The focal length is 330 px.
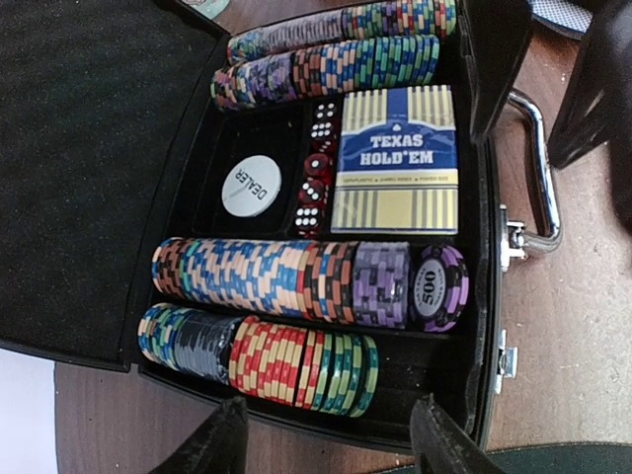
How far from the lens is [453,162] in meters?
0.158

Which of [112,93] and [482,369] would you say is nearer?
[482,369]

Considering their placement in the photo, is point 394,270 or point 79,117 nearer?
point 394,270

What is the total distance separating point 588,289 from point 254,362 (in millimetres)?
176

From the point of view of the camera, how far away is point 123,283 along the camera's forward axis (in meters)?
0.193

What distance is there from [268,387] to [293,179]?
13.2 cm

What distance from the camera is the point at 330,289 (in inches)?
5.58

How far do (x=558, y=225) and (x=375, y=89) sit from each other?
136 millimetres

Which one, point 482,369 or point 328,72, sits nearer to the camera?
point 482,369

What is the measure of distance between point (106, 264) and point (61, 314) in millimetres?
45

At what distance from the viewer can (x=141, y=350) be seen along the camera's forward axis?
176 millimetres

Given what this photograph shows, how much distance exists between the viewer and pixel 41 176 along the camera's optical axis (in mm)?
153

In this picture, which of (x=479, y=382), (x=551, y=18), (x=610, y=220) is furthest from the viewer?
(x=551, y=18)

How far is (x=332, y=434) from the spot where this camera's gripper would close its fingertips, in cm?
5.1

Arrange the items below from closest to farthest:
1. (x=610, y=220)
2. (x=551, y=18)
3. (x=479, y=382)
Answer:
(x=479, y=382) < (x=610, y=220) < (x=551, y=18)

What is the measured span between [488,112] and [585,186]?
102 mm

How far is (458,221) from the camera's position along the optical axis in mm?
153

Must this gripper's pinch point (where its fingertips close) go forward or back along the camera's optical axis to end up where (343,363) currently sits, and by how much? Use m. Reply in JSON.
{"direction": "forward", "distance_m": 0.043}

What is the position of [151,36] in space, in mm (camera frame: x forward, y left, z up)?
(212, 145, 175)

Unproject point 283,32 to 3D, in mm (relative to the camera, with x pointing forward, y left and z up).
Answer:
(217, 32, 164)

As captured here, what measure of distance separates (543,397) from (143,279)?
0.242 metres

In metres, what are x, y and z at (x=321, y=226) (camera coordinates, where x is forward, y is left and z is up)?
(0.183, 0.002, 0.011)

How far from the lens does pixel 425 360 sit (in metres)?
0.153

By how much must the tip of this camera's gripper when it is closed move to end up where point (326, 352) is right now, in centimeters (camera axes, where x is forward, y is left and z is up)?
(4.7, 0.1, 0.6)

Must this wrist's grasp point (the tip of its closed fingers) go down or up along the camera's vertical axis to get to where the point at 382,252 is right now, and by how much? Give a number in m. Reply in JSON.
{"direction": "up", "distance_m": 0.050}

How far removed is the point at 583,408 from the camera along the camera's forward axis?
12.1 cm

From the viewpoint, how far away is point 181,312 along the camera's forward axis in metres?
0.177
